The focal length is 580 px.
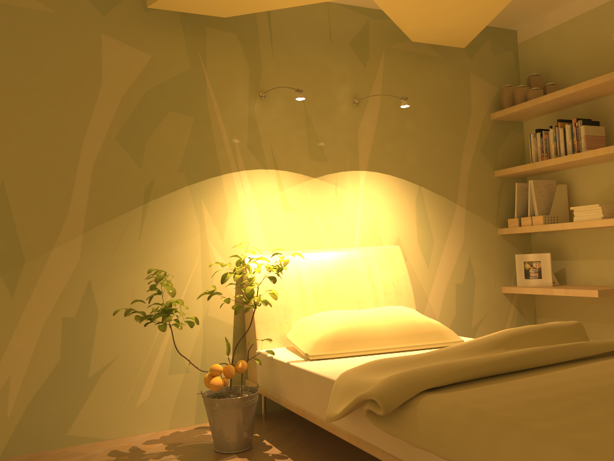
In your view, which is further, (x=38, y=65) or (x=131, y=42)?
(x=131, y=42)

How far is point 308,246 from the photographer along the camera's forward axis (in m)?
3.40

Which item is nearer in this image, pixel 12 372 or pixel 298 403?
pixel 298 403

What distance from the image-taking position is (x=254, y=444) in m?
2.69

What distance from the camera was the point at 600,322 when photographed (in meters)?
3.66

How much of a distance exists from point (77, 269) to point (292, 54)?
1.72 m

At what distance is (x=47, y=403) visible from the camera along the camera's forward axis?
109 inches

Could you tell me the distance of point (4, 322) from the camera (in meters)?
2.70

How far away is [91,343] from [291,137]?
157cm

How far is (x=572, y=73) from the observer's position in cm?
379

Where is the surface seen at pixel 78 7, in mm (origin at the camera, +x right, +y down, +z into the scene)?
(-1157, -1127, 2932)

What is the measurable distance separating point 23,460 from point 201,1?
7.66ft

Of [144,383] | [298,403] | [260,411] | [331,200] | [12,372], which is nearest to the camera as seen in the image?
[298,403]

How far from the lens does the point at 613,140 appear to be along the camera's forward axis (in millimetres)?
3545

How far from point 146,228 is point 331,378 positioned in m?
1.34

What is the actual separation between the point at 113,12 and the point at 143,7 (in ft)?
0.52

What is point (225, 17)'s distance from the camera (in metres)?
3.10

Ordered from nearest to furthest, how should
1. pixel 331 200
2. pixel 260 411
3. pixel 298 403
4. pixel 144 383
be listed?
pixel 298 403
pixel 144 383
pixel 260 411
pixel 331 200

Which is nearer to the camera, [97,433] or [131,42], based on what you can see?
[97,433]

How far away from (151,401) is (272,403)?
2.21 ft

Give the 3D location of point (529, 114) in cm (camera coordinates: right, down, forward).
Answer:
(151, -79, 395)

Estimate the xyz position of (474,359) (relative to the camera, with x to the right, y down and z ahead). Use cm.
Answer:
(55, 42, 190)

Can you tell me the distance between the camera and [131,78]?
3024 mm
